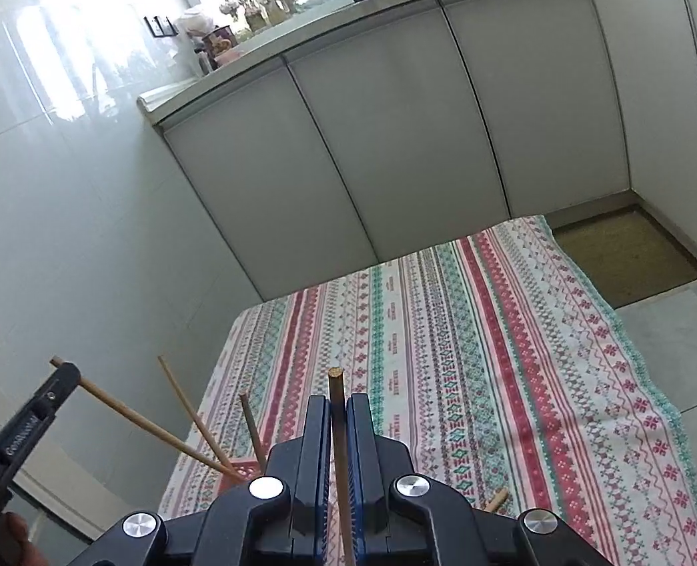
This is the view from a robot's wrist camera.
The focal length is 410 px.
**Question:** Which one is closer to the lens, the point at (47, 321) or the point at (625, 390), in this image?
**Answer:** the point at (625, 390)

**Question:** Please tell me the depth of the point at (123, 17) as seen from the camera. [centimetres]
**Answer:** 92.5 cm

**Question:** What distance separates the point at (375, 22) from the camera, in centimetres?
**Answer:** 84.0 cm

